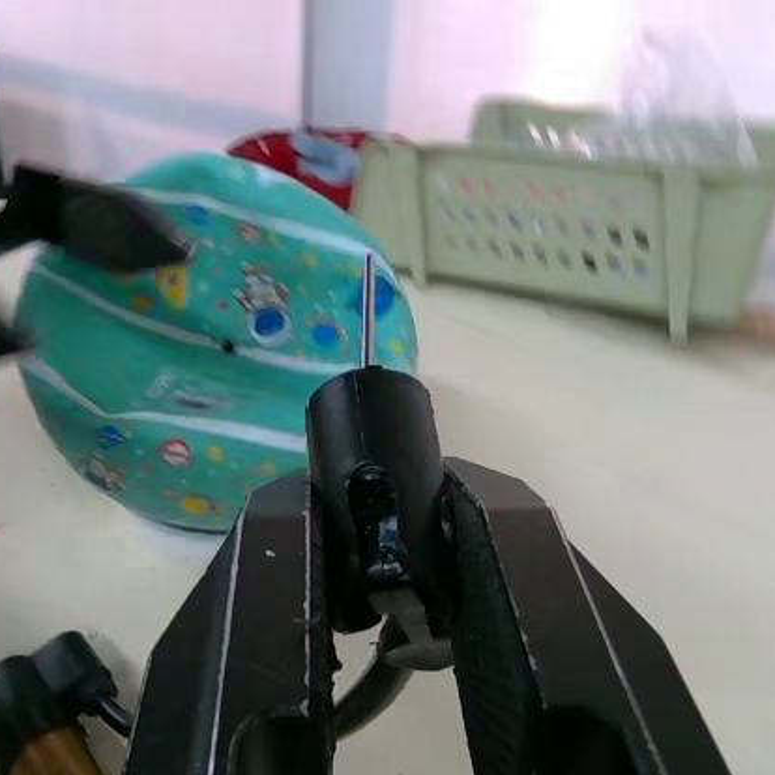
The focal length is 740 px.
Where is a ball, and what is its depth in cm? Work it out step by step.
Location: (210, 354)
Opposite edges: (61, 452), (344, 212)
Apparent size = sqrt((344 - 61)^2 + (452 - 212)^2) = 371 px
Real size ≈ 15.3 cm
Distance from the camera = focal length * real size / apparent size = 740 * 15.3 / 371 = 30.5 cm
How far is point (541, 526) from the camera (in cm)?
7.6
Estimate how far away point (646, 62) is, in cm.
55.4
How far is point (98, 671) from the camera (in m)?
0.27
